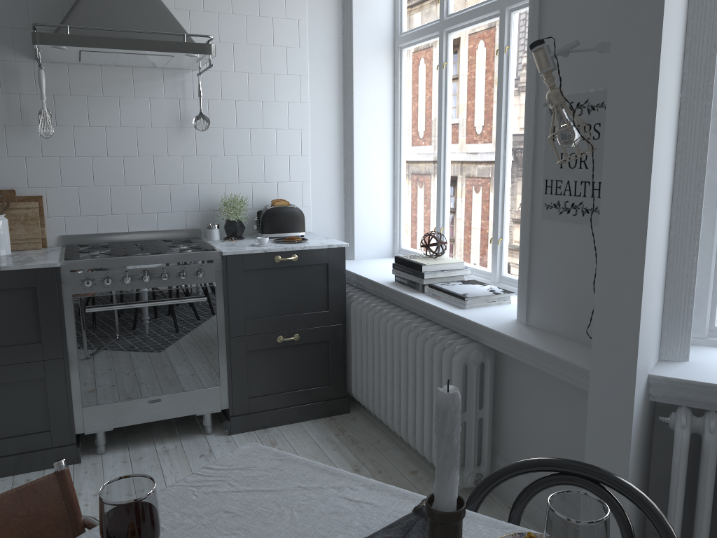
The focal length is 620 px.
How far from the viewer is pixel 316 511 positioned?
1209 millimetres

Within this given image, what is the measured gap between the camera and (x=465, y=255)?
357 cm

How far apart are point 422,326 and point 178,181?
69.6 inches

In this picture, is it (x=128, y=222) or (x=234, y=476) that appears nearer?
(x=234, y=476)

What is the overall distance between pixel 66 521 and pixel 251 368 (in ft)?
6.70

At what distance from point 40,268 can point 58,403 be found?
0.68 meters

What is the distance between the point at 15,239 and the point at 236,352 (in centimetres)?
133

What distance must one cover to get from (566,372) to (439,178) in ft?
5.84

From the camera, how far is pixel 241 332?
340cm

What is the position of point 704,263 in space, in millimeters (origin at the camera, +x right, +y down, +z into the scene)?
(1238, -19, 2221)

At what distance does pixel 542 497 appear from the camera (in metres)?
2.54

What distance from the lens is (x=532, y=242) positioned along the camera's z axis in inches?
98.5

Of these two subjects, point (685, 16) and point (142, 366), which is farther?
point (142, 366)

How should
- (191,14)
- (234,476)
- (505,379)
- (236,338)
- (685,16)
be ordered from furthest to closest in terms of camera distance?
1. (191,14)
2. (236,338)
3. (505,379)
4. (685,16)
5. (234,476)

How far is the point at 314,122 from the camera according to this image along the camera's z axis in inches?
158

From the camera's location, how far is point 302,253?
3473 millimetres

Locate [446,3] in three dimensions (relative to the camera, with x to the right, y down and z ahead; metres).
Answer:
(0.50, -1.50, 3.51)

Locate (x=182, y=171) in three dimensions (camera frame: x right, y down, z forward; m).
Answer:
(-1.06, -0.59, 3.73)

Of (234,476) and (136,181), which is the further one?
(136,181)

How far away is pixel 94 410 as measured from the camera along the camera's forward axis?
3155 millimetres

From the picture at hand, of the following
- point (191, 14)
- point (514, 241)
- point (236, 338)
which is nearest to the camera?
point (514, 241)

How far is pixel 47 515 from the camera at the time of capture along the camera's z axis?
1397 millimetres

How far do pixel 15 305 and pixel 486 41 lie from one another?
2679 mm
